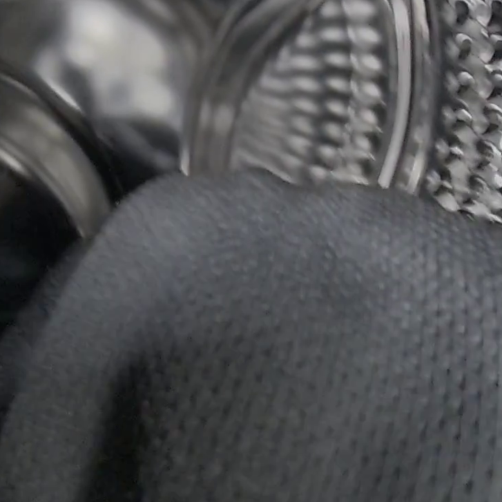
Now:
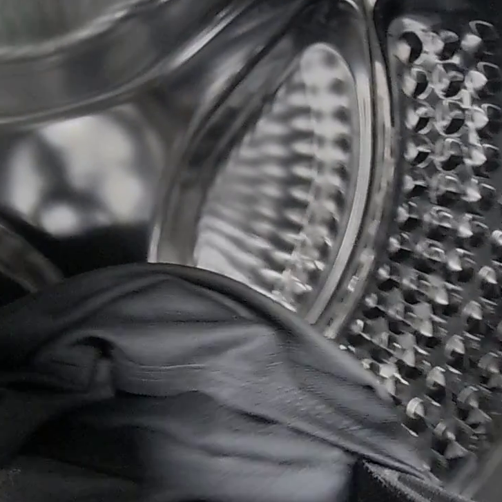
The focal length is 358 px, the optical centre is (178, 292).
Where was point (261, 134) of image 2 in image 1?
[296, 46]
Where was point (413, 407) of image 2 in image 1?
hidden
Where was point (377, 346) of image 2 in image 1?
hidden
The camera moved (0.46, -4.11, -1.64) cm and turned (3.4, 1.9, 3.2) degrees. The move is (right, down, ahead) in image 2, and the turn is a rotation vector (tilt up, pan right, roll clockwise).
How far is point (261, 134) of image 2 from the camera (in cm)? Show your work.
Match in image 1: (296, 46)
Lens distortion: too large to triangulate
Depth by eye ≈ 21.1 cm
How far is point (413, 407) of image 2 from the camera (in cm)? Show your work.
Match in image 1: hidden, so can't triangulate
Depth by eye ≈ 21.3 cm
